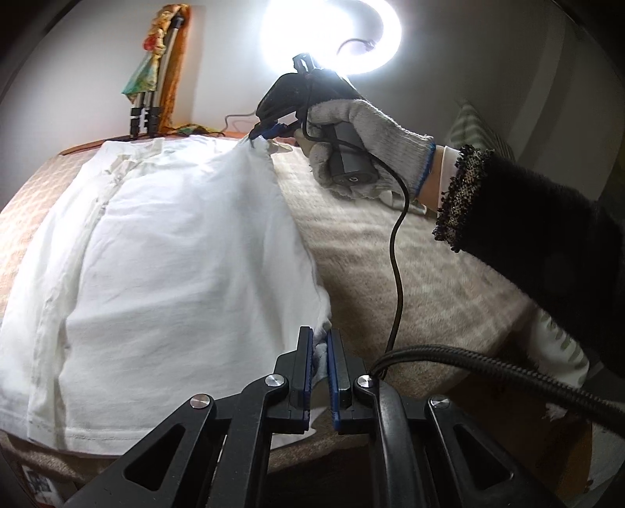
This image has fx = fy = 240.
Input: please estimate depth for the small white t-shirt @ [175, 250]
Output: 188 millimetres
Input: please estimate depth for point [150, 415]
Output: 94 millimetres
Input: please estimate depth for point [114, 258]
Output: 158 millimetres
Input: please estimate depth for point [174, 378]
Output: 118 millimetres
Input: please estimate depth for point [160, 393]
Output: 107 millimetres
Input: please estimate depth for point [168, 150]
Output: 337 millimetres
